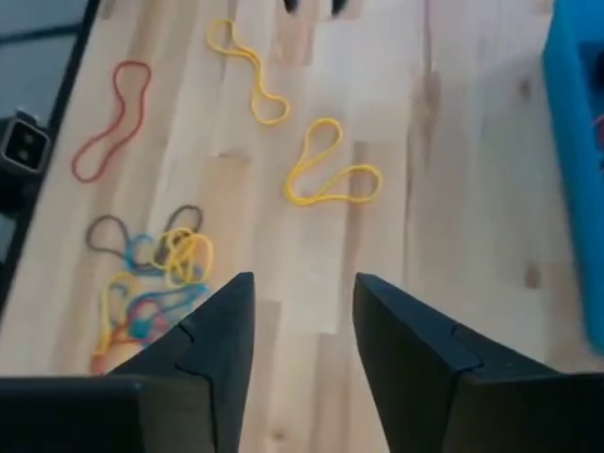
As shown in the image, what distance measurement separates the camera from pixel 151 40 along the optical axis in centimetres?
43.4

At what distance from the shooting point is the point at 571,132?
0.265m

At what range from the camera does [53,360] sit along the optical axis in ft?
1.124

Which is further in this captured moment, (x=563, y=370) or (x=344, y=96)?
(x=344, y=96)

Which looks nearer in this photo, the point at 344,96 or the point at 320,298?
the point at 320,298

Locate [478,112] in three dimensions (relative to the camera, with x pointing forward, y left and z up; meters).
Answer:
(0.327, -0.136, 0.088)

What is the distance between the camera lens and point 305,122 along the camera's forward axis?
1.177 feet

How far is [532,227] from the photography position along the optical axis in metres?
0.293

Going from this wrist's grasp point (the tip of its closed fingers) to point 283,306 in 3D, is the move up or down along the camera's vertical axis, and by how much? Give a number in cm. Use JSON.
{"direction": "down", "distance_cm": 4.3}

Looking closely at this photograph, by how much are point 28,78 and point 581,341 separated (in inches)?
85.71

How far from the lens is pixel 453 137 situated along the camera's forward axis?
325mm

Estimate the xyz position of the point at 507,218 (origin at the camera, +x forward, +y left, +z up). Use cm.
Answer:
(29.8, -14.4, 0.6)

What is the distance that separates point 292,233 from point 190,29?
0.851 ft

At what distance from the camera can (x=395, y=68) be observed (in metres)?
0.355

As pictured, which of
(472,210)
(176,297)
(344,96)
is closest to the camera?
(472,210)

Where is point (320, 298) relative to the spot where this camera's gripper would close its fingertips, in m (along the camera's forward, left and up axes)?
(0.200, -0.011, -0.036)

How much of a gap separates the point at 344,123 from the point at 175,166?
15.8 cm

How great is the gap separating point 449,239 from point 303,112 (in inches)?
6.41

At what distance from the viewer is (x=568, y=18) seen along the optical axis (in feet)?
0.873

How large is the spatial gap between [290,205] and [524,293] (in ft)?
0.583

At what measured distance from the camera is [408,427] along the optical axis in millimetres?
78

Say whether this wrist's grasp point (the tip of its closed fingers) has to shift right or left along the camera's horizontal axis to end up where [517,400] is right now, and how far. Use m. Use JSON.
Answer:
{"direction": "right", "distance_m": 0.023}

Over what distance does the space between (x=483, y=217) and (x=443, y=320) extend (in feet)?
0.803

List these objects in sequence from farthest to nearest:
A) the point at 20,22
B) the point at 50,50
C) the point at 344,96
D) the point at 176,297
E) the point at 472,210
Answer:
the point at 20,22 > the point at 50,50 > the point at 344,96 > the point at 176,297 > the point at 472,210

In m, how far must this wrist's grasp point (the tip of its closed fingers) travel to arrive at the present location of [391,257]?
0.207

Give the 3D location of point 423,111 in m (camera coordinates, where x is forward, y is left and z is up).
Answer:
(0.337, -0.097, 0.093)
